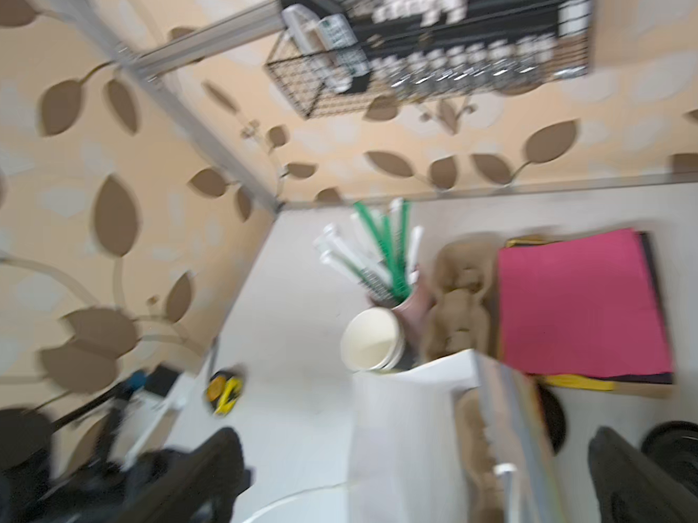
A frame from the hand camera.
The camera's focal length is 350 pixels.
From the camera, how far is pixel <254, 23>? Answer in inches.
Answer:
23.9 in.
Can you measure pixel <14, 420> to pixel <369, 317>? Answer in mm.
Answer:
Just about 356 mm.
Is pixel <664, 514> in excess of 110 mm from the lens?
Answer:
No.
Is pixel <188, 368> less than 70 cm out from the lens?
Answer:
No.
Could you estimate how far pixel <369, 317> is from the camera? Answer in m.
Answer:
About 0.538 m from the camera.
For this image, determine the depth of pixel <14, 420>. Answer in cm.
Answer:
Pixel <14, 420> sits about 34.3 cm away.
